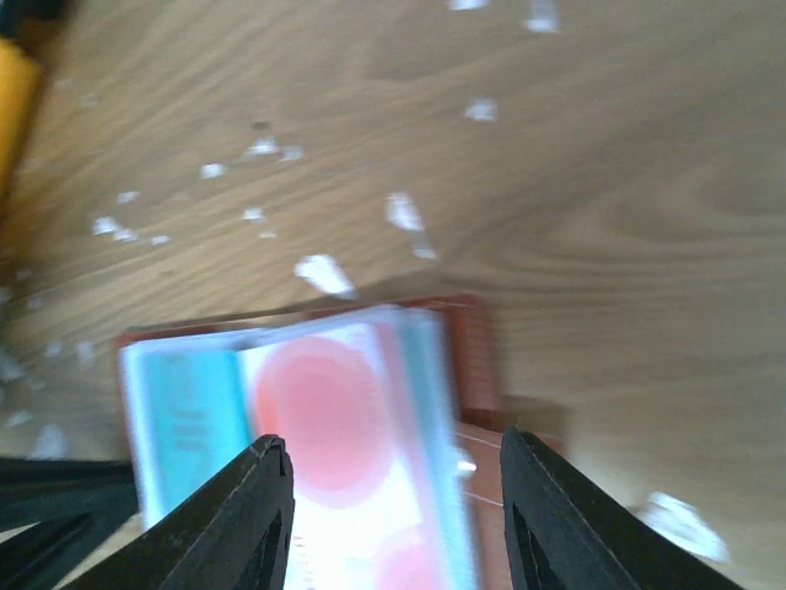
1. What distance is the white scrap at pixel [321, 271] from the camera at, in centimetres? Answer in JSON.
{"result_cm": 16}
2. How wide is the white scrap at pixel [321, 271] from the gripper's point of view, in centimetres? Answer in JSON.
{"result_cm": 1}
